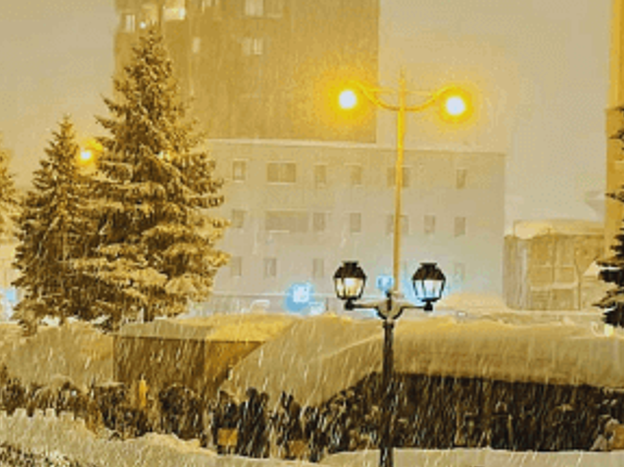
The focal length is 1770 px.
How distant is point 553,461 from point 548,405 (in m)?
8.10

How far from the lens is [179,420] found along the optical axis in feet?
87.8

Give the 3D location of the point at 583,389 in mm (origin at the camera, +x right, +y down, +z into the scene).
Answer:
(4050, 2364, 27352)

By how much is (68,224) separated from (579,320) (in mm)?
15203

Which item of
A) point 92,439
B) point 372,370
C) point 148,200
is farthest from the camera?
point 148,200

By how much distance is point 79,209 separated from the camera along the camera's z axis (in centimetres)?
4621

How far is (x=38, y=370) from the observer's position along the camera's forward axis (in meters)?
48.8

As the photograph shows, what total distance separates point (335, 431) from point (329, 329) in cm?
798

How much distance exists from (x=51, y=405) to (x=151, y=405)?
1.79m

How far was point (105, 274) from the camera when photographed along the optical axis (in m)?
42.1

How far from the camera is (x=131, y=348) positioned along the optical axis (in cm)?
4090

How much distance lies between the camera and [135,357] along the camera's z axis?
40.6 metres

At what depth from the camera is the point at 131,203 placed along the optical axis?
42408 mm

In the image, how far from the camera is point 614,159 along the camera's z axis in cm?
7047

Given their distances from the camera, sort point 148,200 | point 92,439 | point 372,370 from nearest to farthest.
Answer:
point 92,439 < point 372,370 < point 148,200

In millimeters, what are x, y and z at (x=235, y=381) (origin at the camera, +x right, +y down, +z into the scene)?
(-1526, 2978, 35746)

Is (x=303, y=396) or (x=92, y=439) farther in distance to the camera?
(x=303, y=396)

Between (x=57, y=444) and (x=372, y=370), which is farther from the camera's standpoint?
(x=372, y=370)

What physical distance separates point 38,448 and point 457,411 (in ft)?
23.0

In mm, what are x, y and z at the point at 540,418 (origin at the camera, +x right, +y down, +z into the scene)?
(3369, 2760, 26981)

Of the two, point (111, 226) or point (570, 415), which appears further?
point (111, 226)

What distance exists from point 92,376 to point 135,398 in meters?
12.0

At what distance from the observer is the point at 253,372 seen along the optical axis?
35546 mm
